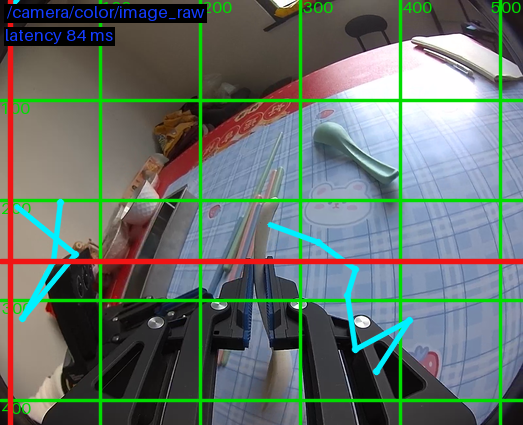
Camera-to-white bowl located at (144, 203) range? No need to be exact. 500 millimetres
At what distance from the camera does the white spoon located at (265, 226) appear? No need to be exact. 124 millimetres
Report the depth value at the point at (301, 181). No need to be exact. 215 millimetres
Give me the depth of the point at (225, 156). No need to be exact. 402 millimetres
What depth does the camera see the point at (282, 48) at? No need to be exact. 837 millimetres
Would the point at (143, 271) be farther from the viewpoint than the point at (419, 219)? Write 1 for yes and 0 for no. 1
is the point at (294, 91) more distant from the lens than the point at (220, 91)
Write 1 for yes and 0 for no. 0
